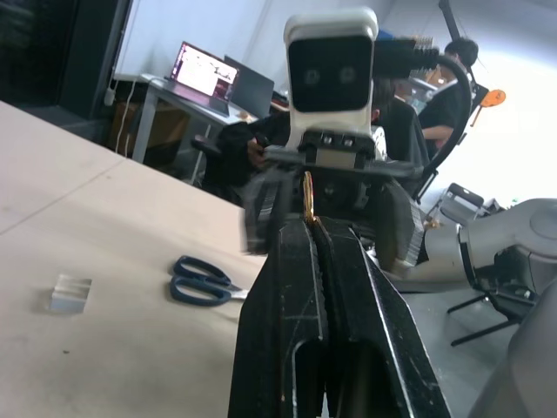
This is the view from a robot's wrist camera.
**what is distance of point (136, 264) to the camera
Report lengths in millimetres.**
Roughly 409 millimetres.

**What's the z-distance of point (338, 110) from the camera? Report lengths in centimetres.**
17.6 centimetres, roughly.

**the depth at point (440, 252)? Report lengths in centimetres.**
I'd estimate 33.7 centimetres.

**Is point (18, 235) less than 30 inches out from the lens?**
yes

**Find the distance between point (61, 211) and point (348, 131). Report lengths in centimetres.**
I'd say 39.8 centimetres.

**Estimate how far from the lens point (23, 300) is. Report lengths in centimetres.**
Roughly 30.3 centimetres.

